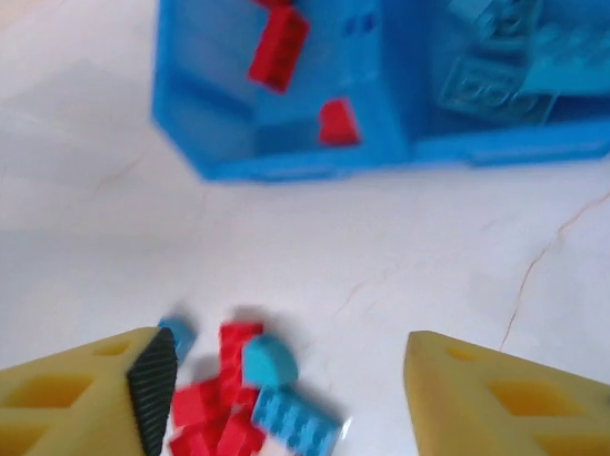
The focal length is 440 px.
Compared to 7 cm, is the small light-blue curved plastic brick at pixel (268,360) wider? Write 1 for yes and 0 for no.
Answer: 0
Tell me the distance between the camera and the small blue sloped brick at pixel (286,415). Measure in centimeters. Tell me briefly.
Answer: 31.9 cm.
